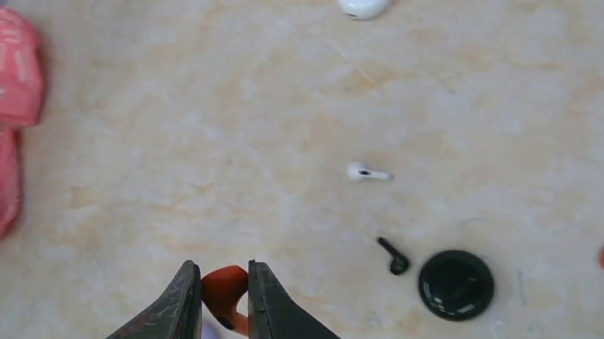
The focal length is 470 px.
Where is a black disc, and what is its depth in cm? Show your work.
Location: (456, 282)
Opposite edges: (456, 251), (456, 320)
Span in the image = 320 − 251 = 69 px
Real span ≈ 4.7 cm
Depth = focal length × real span / span in the image = 470 × 4.7 / 69 = 32.0 cm
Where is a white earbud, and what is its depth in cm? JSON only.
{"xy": [358, 173], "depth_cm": 36.9}
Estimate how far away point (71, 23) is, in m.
0.596
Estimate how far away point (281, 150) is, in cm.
41.4
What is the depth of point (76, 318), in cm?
45.0
